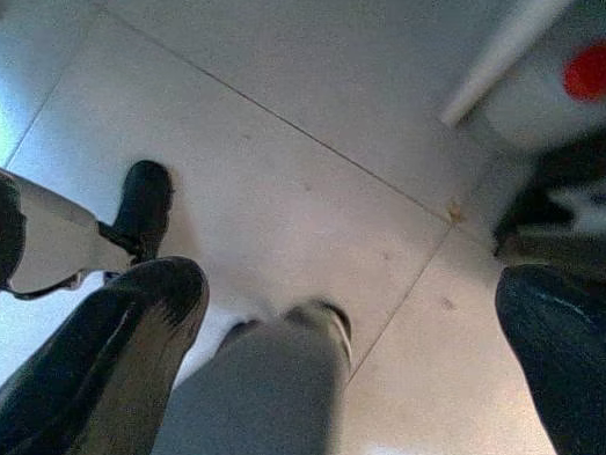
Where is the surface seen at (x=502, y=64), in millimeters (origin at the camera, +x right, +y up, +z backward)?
(174, 142, -405)

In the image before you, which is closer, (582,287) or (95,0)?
(582,287)

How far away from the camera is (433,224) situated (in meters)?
0.611

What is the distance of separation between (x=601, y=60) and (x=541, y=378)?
382mm

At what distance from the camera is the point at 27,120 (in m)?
0.629

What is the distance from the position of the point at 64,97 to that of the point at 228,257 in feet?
0.991

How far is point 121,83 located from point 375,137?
0.339 meters

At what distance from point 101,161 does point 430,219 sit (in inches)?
17.39

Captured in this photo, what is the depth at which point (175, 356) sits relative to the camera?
0.298 feet

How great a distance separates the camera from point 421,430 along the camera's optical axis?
62.0cm

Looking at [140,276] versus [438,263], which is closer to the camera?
[140,276]

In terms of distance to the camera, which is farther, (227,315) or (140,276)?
(227,315)

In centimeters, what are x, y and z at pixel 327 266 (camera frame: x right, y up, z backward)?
(3.3, -5.2, -62.0)

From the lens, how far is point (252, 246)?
0.626 m

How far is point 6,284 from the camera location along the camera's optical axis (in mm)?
324

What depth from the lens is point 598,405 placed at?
0.225ft

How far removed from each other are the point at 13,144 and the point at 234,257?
33.4 centimetres

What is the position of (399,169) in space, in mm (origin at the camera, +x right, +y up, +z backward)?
(125, 75, -606)

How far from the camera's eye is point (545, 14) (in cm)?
33.8

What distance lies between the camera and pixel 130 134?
0.623m

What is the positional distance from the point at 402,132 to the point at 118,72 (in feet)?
1.236
